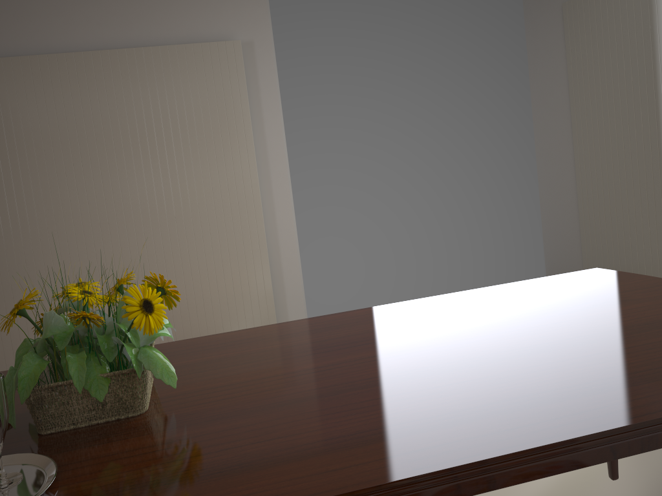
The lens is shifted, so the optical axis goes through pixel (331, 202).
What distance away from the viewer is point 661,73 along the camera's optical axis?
3.01 metres

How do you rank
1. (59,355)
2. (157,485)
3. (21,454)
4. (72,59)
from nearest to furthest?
(157,485) → (21,454) → (59,355) → (72,59)

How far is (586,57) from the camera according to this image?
140 inches

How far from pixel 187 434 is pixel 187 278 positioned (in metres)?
2.95

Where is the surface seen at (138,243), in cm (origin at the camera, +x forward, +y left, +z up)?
(364, 123, -26)

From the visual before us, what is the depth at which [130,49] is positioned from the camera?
3.56m

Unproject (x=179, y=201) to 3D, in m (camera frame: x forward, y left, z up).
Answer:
(3.67, 0.97, 0.00)

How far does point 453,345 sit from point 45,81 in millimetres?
3240

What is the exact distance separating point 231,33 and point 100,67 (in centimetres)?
84

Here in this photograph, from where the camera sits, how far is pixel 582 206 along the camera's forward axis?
380 cm

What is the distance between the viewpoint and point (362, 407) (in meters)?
0.88

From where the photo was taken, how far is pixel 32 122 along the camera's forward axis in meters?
3.47

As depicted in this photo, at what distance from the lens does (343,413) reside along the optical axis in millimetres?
866

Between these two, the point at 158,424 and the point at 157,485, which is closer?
the point at 157,485

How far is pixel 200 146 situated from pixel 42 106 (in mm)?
960

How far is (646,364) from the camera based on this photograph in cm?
91

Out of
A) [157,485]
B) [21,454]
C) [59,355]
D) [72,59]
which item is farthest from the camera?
[72,59]

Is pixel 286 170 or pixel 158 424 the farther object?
pixel 286 170

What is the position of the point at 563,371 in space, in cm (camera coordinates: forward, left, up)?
(92, -37, -27)

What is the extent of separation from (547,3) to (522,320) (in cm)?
332

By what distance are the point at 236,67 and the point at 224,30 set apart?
0.27 m

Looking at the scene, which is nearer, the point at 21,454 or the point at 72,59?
the point at 21,454

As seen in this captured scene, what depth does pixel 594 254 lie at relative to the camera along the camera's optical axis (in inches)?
147
